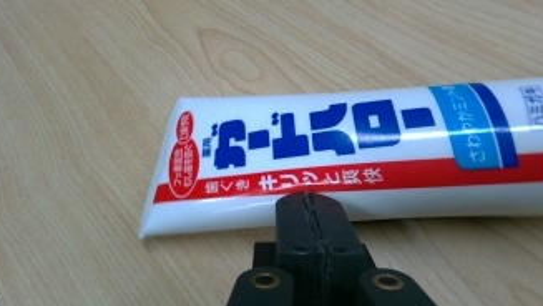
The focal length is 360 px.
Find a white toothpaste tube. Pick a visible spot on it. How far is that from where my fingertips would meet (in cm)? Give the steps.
Where the fingertips would meet: at (303, 220), depth ≈ 11.2 cm
White toothpaste tube: at (492, 148), depth ≈ 10.0 cm
Forward = object depth − fingertip depth = 10.0 − 11.2 = -1.2 cm
Right of the fingertips ≈ 5.2 cm
Down from the fingertips ≈ -2.1 cm
Straight-line distance = √(forward² + right² + down²) = √((-1.2)² + 5.2² + (-2.1)²) = 5.7 cm
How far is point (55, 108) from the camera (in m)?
0.17
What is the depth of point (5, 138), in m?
0.16
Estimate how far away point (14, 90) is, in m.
0.17
